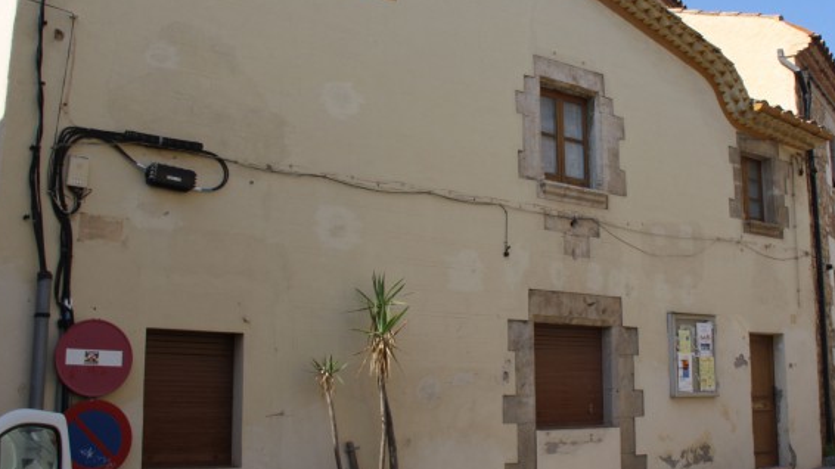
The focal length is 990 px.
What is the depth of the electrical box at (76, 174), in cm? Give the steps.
Opposite edges: (78, 155), (78, 188)
True size ≈ 23.9 cm
Apparent size = 188 − 155 = 33 px
Depth = focal length × true size / apparent size = 990 × 23.9 / 33 = 717.0 cm
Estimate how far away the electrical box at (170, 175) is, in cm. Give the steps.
Opposite edges: (143, 172), (196, 182)
True size ≈ 40.9 cm
Apparent size = √((196 − 143)² + (182 − 172)²) = 54 px
Depth = focal length × true size / apparent size = 990 × 40.9 / 54 = 749.8 cm
